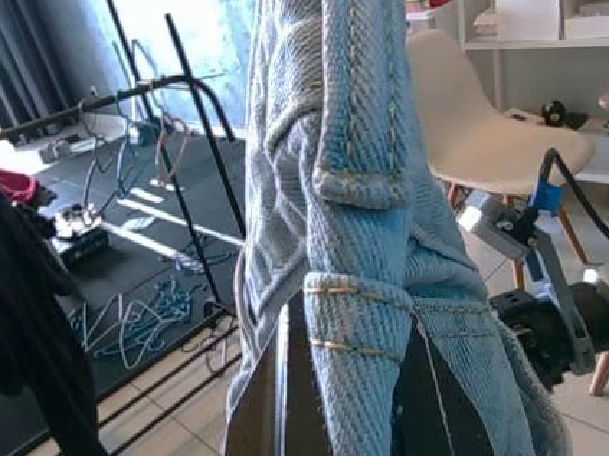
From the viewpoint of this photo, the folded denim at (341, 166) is eight centimetres away.
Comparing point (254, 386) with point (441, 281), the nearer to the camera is point (254, 386).
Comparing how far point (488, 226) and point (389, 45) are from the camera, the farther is point (488, 226).
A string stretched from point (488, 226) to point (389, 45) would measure thirty-two centimetres.
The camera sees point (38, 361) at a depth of one hundred two centimetres.
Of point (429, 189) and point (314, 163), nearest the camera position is point (314, 163).
